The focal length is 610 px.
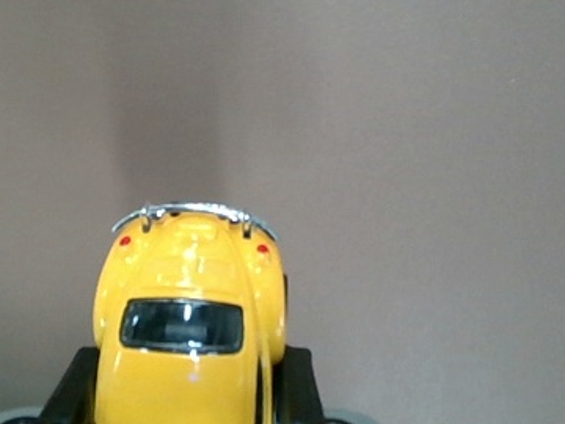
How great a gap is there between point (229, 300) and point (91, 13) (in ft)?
0.627

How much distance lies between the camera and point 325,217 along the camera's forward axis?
0.287 m

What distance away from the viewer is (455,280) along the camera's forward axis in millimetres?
289

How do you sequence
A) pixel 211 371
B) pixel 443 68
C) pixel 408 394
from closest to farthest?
pixel 211 371 < pixel 443 68 < pixel 408 394

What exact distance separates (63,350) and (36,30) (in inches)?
6.23

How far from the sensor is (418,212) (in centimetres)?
28.5

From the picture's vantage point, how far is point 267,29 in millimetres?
275

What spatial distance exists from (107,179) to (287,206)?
0.088 metres

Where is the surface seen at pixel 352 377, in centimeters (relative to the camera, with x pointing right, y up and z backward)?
(3.2, -7.8, -29.7)

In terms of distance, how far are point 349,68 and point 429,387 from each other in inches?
6.02

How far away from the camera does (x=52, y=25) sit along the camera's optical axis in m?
0.278

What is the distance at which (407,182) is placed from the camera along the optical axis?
0.929ft

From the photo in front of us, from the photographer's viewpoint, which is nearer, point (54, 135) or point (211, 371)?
point (211, 371)

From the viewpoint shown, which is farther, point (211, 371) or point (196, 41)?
point (196, 41)

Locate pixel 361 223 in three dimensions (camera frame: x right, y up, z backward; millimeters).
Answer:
(36, -5, -287)

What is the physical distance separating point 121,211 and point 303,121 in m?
0.097

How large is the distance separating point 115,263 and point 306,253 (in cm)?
14.7

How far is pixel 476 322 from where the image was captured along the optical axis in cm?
29.1

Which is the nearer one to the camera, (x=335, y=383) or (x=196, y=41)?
(x=196, y=41)

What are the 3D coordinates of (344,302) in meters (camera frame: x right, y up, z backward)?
(0.028, -0.042, -0.292)

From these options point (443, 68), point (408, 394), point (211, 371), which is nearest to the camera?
point (211, 371)

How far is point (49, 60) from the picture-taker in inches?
11.04

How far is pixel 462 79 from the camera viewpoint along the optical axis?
276 millimetres
